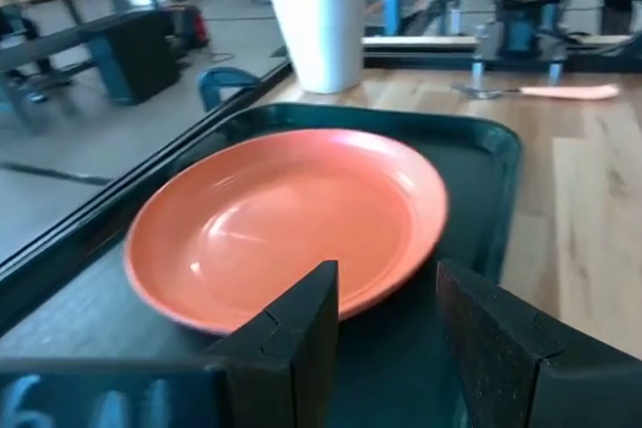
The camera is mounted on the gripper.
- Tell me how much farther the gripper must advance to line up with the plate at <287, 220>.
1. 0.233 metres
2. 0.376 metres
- 1. 0.233 metres
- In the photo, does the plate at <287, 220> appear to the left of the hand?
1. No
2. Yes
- 2. Yes
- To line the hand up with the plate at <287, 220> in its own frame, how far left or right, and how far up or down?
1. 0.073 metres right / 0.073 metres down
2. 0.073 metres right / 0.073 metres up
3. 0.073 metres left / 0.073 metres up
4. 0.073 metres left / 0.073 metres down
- 4. 0.073 metres left / 0.073 metres down
